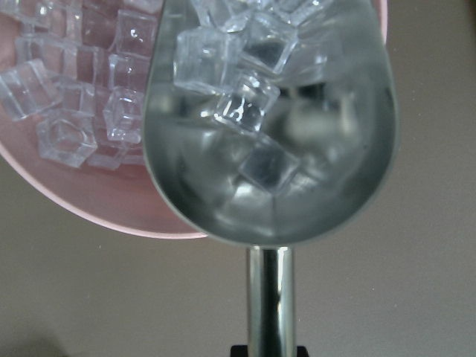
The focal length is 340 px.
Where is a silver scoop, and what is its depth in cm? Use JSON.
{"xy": [335, 122], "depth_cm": 14.1}
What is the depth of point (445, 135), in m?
0.273
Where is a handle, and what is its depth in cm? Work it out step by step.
Location: (271, 338)
Opposite edges: (248, 301), (293, 301)
Size in the image = 293 - 248 = 45 px
Physical size ~ 1.4 cm
Depth = focal length * physical size / size in the image = 340 * 1.4 / 45 = 10.6 cm
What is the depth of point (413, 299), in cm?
27.6
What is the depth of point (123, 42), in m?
0.206
